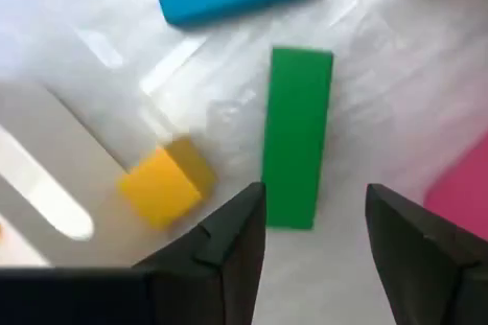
If the yellow cube at (169, 183) and the green block at (302, 67) were packed in a box in reverse order from how the photo shows them, which side would the green block at (302, 67) be on, left or right?
Options: left | right
Answer: left
If the picture loses rows of pixels from its top, does the green block at (302, 67) outlast the yellow cube at (169, 183)?
Options: yes | no
Answer: no
In a mirror-image copy of this photo, is the green block at (302, 67) to the left or right of the yellow cube at (169, 183)?
Options: left | right
Answer: left
